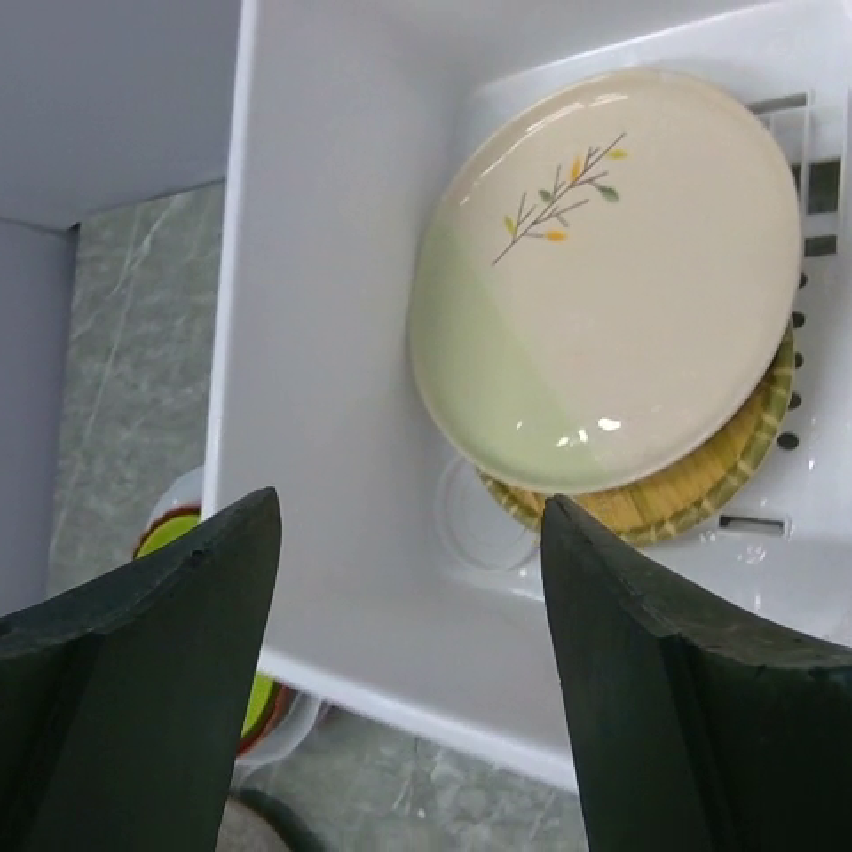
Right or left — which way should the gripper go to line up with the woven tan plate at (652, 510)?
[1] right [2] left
[1]
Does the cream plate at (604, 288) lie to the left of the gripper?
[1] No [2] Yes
[1]
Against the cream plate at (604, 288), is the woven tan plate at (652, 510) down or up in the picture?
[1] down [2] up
[1]
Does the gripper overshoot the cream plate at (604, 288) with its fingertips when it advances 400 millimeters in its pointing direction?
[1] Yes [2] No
[1]
